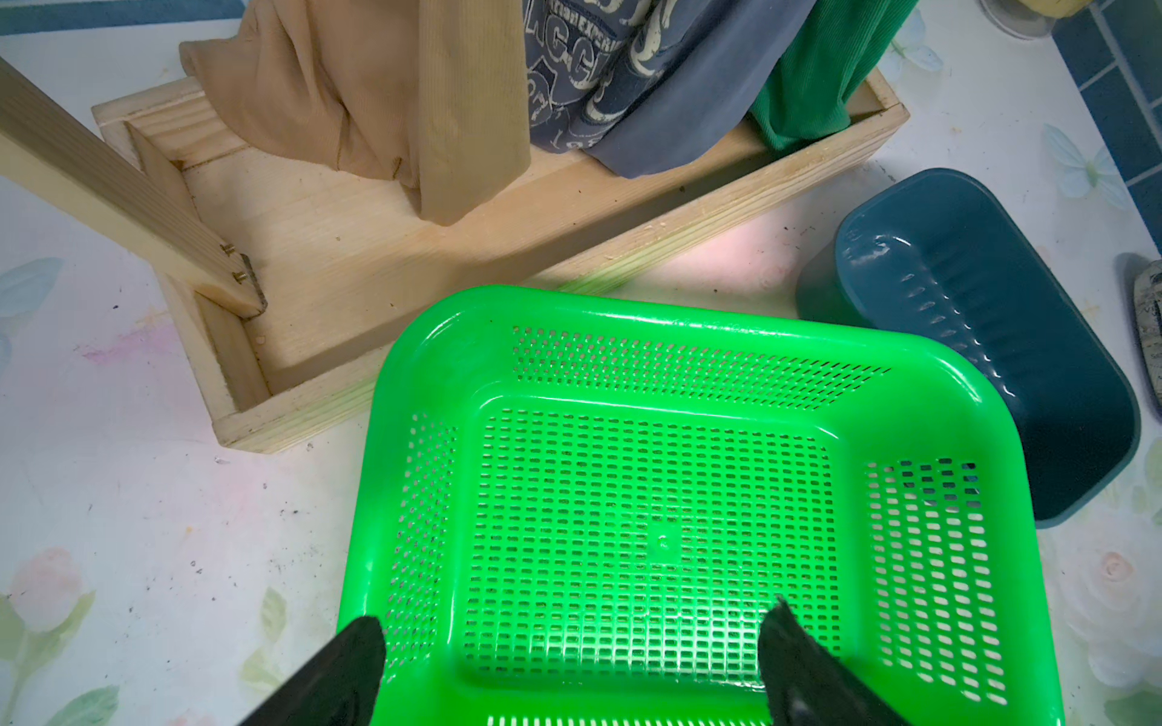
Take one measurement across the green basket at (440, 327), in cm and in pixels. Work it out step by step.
Physical size: about 36.4 cm
Edge pixels: (356, 506), (1032, 506)
Size in pixels = 1032 - 356 = 676 px
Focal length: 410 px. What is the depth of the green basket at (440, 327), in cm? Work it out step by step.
Depth = focal length * physical size / size in pixels = 410 * 36.4 / 676 = 22.1 cm
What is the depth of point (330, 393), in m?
0.250
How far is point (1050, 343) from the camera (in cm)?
32.1
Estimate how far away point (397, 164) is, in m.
0.304
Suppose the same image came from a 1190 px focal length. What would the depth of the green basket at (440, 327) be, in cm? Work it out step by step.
Depth = focal length * physical size / size in pixels = 1190 * 36.4 / 676 = 64.1 cm
